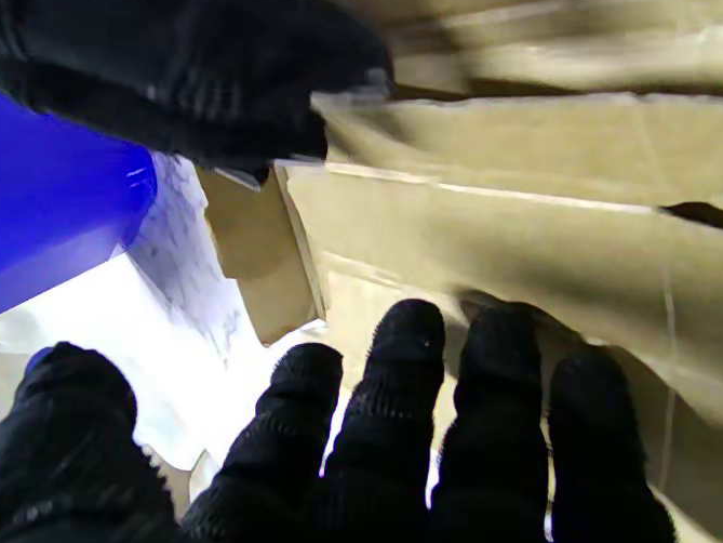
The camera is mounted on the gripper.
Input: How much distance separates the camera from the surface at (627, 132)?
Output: approximately 4.1 in
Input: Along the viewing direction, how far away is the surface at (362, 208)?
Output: approximately 6.8 in
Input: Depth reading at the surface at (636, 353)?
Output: approximately 5.0 in
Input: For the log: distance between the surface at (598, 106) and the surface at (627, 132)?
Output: approximately 0.3 in
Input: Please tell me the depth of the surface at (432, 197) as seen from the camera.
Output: approximately 5.9 in
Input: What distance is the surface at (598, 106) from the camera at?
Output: approximately 4.1 in
